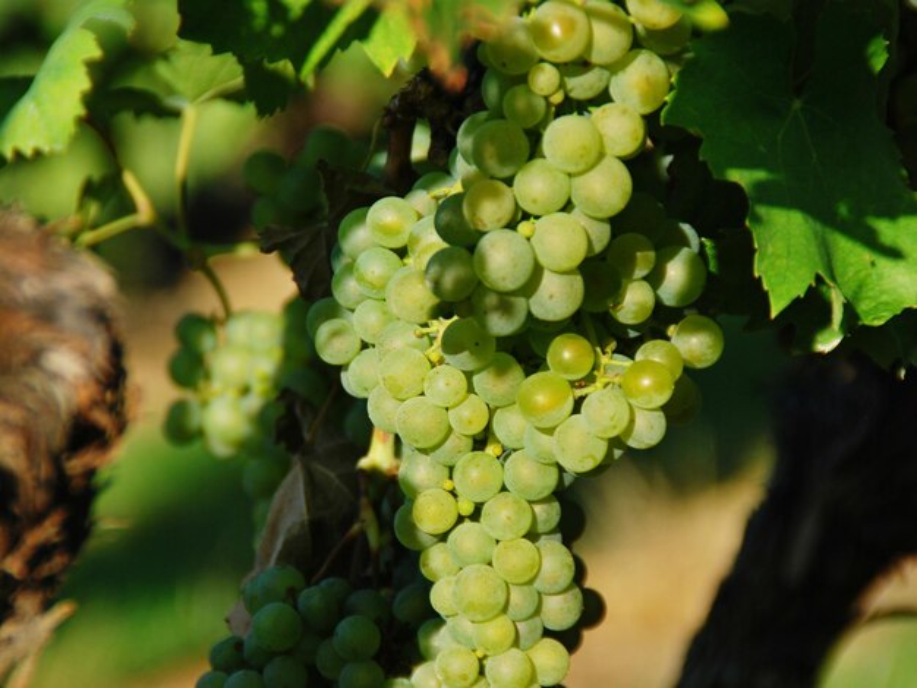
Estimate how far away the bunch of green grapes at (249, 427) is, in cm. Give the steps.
Edges: (298, 299), (257, 527)
True size ≈ 6.8 cm
Apparent size = sqrt((298 - 257)^2 + (527 - 299)^2) = 232 px
Focal length ≈ 4510 px
Distance from the camera = focal length * true size / apparent size = 4510 * 6.8 / 232 = 132.2 cm
